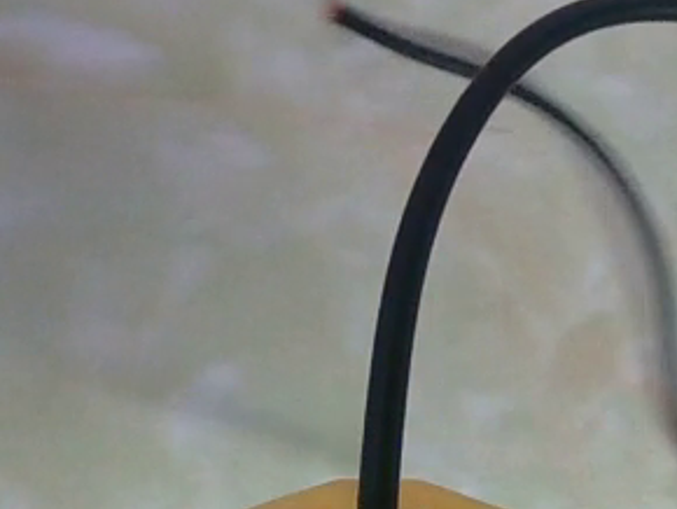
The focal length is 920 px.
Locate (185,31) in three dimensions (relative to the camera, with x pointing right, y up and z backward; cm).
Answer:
(-2.5, 3.7, -14.9)

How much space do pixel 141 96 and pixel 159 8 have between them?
1.5 centimetres

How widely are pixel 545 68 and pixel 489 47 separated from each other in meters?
0.014

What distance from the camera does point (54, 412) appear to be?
5.61 inches

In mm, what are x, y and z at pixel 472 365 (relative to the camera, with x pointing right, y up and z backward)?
(25, -21, -174)

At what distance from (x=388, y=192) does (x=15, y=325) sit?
6.7 centimetres

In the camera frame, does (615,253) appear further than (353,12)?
Yes

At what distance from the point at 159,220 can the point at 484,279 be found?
2.47 inches

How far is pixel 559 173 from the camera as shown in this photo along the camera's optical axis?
0.594 feet

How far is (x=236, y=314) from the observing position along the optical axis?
6.07 inches

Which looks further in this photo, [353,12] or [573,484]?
[573,484]

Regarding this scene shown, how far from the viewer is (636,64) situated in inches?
7.44

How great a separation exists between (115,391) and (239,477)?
2.6cm

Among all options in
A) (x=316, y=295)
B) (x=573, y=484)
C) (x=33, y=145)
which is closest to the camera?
(x=33, y=145)

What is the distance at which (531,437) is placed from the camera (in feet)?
0.588

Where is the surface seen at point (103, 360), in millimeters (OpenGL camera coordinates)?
(-36, -16, -146)

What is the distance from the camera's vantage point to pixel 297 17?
0.157 m

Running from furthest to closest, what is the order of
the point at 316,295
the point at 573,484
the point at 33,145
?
1. the point at 573,484
2. the point at 316,295
3. the point at 33,145

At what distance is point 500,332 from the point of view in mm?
176

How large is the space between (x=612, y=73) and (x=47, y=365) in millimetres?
123

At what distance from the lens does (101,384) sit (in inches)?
5.73

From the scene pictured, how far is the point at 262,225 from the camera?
0.511ft

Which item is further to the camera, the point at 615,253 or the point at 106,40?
the point at 615,253
